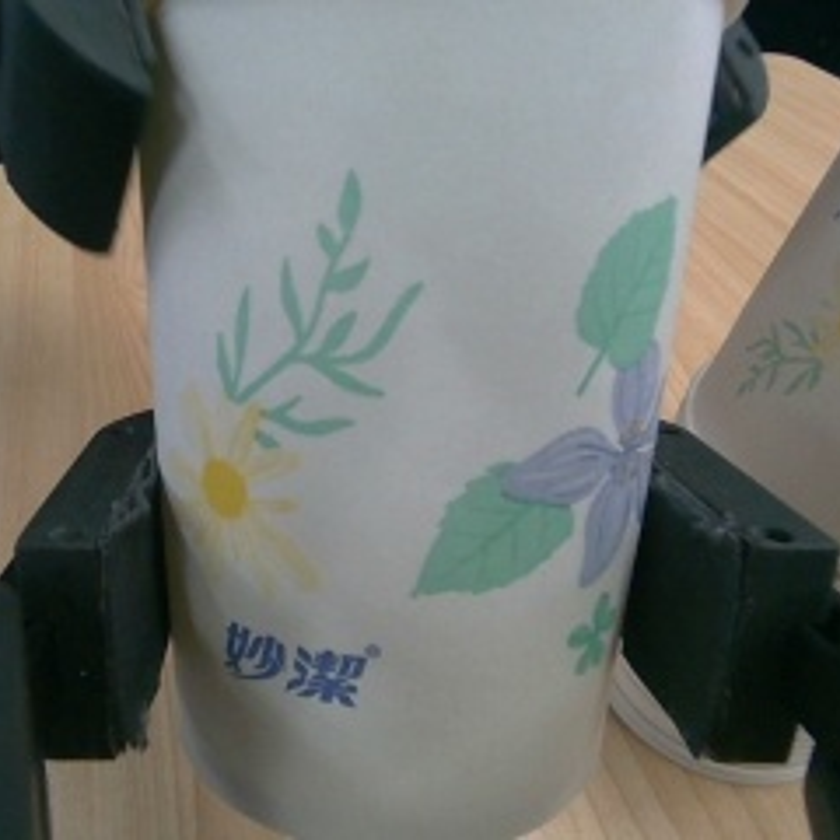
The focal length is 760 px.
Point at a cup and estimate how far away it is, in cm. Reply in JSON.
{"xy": [425, 159], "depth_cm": 5.7}
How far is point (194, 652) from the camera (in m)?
0.084
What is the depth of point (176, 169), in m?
0.065
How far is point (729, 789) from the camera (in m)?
0.207
